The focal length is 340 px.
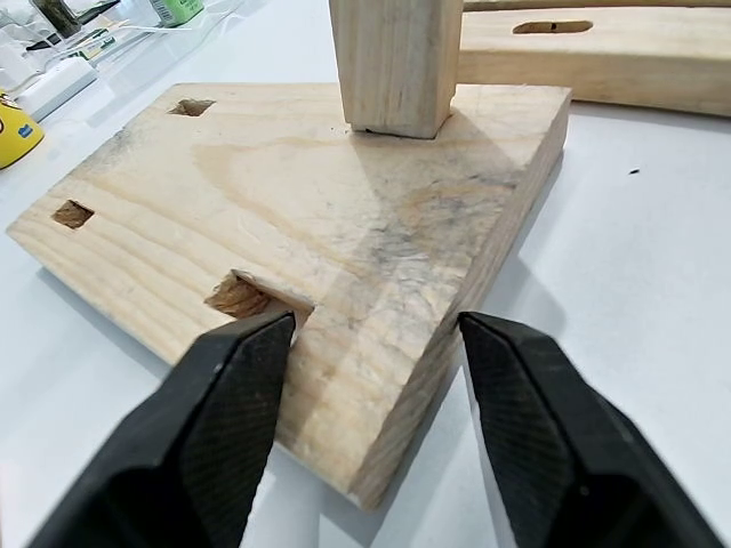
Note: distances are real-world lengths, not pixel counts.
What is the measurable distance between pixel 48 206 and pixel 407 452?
0.745 feet

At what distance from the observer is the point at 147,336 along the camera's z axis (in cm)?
11.4

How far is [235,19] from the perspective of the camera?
1.364ft

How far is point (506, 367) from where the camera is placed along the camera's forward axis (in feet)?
0.230

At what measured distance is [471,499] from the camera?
92 mm

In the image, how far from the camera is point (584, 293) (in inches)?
4.61

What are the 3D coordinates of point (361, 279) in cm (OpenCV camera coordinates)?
(-0.3, -0.6, 10.1)

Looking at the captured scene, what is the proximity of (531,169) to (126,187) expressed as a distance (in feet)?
0.602

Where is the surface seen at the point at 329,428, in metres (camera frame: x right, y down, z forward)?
(-0.010, 0.031, 0.082)

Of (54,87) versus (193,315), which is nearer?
(193,315)

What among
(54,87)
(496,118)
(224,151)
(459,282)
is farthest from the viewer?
(54,87)

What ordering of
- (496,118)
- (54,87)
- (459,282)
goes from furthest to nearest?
(54,87) > (496,118) > (459,282)

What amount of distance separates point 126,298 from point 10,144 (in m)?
0.428

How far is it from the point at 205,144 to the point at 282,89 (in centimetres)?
5.1

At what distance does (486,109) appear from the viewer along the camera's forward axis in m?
0.129

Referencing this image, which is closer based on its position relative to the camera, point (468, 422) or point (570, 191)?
point (468, 422)

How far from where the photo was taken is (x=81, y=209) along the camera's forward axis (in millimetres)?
180

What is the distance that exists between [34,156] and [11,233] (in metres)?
0.267

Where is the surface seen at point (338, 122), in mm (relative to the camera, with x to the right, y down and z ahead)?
(-15, -76, 150)

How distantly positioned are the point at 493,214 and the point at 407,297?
3.7 cm

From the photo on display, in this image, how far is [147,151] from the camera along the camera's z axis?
18.6 cm

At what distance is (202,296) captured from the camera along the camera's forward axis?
0.116 m
